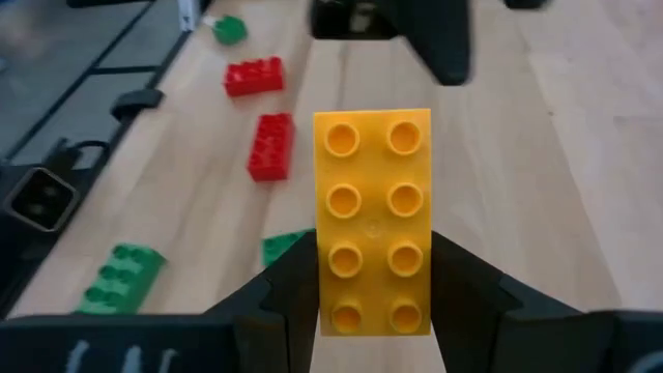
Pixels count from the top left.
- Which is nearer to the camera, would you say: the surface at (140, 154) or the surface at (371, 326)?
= surface at (371, 326)
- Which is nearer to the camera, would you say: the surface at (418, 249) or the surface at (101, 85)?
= surface at (418, 249)
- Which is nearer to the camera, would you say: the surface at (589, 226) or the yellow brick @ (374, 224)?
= yellow brick @ (374, 224)
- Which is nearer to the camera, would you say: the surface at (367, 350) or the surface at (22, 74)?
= surface at (367, 350)
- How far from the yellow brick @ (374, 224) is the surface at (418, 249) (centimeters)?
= 1.3
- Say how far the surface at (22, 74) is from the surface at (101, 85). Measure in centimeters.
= 83.5
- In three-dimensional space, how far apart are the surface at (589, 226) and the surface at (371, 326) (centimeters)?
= 21.3
